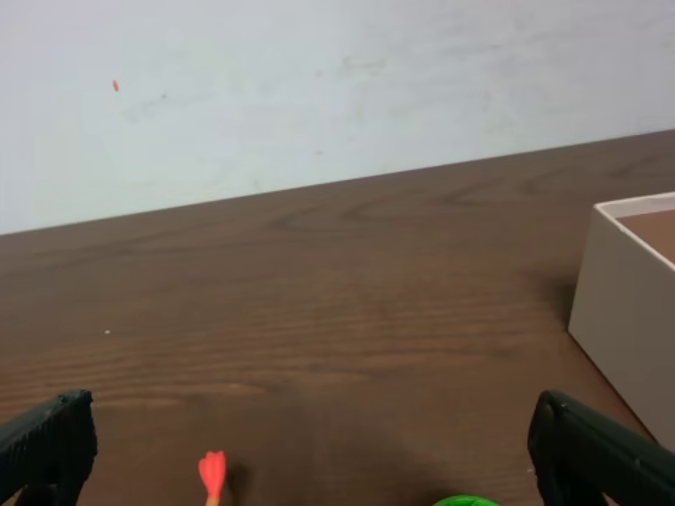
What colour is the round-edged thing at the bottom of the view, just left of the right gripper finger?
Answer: Bright green.
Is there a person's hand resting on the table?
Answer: No, there isn't.
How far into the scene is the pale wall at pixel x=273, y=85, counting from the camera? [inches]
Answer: 21 inches
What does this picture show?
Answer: A dark wooden surface in front of a pale wall, with an open-topped box on the right, a small red-tipped item and part of a green object at the bottom, and two black gripper fingers at the lower edges.
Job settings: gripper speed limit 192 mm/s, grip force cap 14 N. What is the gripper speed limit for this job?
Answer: The gripper speed limit is 192 mm/s.
